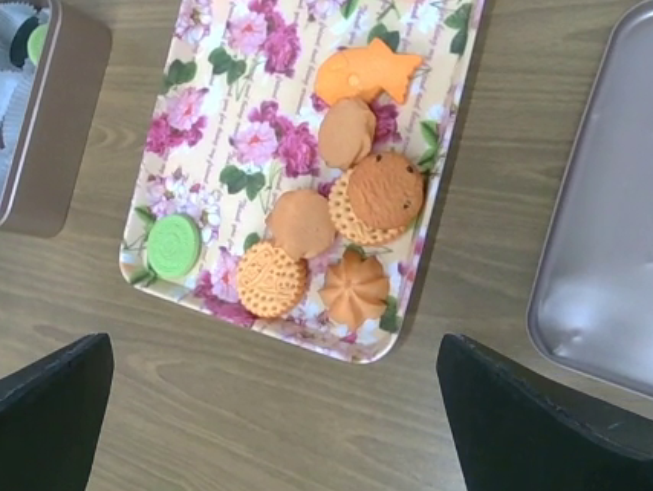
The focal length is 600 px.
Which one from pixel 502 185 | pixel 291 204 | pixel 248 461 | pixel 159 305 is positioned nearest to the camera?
pixel 502 185

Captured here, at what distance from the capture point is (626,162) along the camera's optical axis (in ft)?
0.98

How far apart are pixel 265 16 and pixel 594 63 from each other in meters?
0.20

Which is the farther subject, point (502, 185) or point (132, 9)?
point (132, 9)

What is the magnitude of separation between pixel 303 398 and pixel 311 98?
18.5 cm

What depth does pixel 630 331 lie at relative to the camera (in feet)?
0.95

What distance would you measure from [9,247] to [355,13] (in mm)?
351

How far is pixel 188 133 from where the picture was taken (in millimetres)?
417

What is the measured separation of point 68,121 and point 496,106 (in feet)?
1.04

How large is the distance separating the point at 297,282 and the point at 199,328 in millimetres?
89

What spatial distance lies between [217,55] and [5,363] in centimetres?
31.7

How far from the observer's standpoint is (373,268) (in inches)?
13.44

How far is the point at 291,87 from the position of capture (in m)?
0.38

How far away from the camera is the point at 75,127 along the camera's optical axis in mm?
459

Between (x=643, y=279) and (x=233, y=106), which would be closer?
(x=643, y=279)

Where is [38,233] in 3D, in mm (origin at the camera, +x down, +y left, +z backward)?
(-10, 232, -466)

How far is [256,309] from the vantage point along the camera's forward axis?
0.37 metres

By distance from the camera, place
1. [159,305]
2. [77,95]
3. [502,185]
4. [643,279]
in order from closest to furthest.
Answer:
[643,279], [502,185], [159,305], [77,95]

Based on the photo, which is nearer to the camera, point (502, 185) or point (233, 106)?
point (502, 185)

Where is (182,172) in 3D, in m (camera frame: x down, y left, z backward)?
(-0.052, 0.101, -0.416)

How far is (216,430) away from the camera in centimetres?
39.1

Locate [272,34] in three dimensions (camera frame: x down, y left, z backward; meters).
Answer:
(-0.138, 0.035, -0.392)

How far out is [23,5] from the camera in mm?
470
